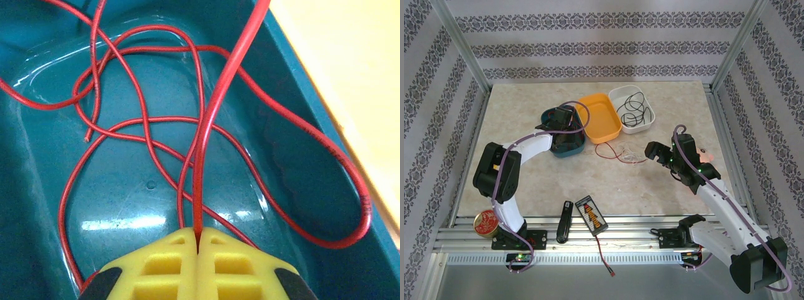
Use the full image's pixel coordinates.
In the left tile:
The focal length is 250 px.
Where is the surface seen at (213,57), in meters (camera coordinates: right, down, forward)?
(0.011, -0.061, 0.160)

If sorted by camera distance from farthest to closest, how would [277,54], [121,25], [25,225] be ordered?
1. [121,25]
2. [25,225]
3. [277,54]

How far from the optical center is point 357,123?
0.534 feet

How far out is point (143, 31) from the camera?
16.9cm

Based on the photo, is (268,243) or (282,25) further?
(268,243)

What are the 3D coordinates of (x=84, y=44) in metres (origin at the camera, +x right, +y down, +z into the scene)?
(-0.075, -0.072, 0.163)

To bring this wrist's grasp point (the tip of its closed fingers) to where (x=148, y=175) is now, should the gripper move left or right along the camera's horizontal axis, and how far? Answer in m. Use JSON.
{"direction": "left", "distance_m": 0.030}

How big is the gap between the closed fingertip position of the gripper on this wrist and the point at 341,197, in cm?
6.2

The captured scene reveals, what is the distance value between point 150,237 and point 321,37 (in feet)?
0.586

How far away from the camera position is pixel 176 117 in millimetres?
157

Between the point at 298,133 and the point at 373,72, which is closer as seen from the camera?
the point at 298,133

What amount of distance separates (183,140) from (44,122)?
0.090 meters

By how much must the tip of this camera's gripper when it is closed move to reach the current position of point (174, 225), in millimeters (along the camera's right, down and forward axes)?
(-14, 10, 55)

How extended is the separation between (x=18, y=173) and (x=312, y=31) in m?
0.214

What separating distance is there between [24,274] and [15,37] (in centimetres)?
13.1

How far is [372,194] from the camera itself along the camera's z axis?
96 millimetres

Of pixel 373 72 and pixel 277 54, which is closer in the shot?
pixel 277 54

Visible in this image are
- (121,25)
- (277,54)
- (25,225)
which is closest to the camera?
(277,54)

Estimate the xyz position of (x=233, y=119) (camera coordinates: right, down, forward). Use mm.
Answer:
(24, -21, 158)

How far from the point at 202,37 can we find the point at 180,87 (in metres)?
0.037

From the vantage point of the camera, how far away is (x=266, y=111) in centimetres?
12.9

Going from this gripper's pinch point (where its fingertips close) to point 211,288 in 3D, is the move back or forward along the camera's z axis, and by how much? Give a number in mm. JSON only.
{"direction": "back", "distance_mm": 38}

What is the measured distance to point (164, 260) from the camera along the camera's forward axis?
7.3 cm

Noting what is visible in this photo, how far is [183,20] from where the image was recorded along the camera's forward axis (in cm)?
16.5

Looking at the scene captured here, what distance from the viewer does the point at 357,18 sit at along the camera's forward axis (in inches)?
6.94

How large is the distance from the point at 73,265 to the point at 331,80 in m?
0.201

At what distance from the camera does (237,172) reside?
0.504 feet
